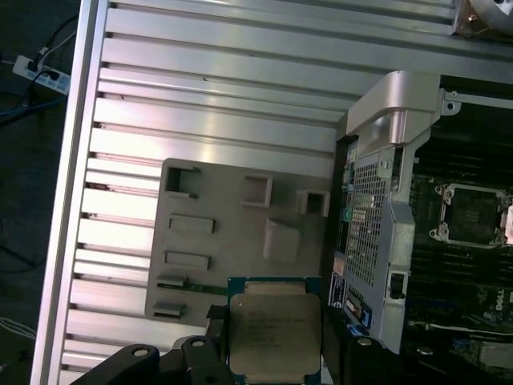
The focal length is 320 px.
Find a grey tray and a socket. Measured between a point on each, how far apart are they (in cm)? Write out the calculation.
Grey tray: at (233, 241), depth ≈ 40.2 cm
Socket: at (473, 210), depth ≈ 39.4 cm
Gap across the image ≈ 30.4 cm
Depth gap = 40.2 − 39.4 = 0.8 cm
Total distance = √(gap across the image² + depth gap²) = √(30.4² + 0.8²) = 30.4 cm
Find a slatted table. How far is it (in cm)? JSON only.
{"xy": [217, 89], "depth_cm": 41.2}
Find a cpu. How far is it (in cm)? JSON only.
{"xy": [274, 341], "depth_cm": 14.2}
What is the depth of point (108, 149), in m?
0.409
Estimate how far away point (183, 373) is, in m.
0.098
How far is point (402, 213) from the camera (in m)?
0.250
